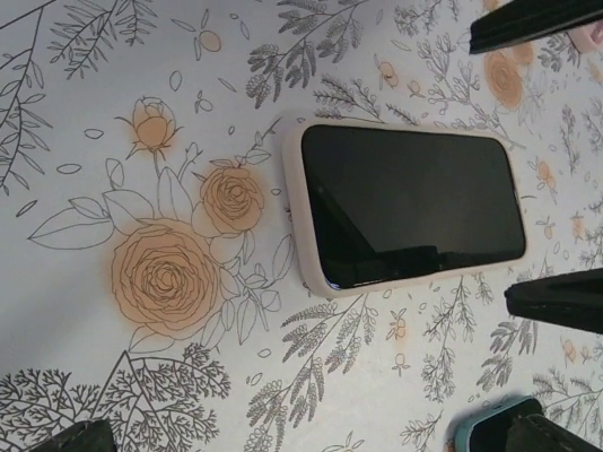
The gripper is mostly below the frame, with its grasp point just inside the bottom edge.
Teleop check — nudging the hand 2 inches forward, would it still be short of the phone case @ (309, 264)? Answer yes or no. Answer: yes
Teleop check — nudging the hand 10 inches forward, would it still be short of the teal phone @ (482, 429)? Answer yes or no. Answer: no
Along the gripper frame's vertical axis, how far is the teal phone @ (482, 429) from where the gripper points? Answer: Shift 3.9 inches down.
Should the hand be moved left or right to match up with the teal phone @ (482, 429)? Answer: Pretty sure it's right.
